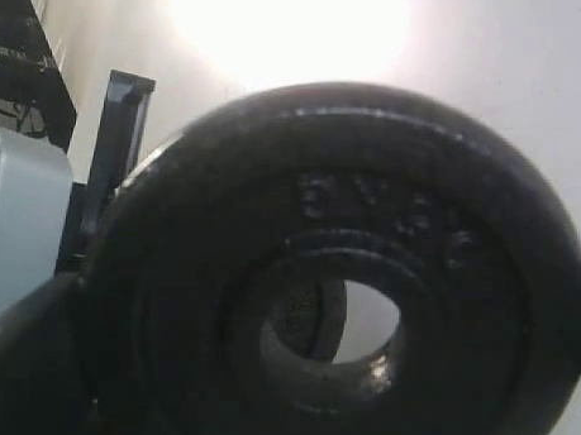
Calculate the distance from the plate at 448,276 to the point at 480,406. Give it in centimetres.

about 2.2 cm

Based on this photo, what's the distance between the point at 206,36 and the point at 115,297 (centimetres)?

about 53.6 cm

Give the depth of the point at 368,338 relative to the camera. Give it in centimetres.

about 30.5 cm

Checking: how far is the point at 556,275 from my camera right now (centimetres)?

about 9.4 cm

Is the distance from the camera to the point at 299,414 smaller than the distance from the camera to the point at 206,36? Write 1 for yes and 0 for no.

1

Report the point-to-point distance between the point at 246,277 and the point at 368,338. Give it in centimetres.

about 22.0 cm

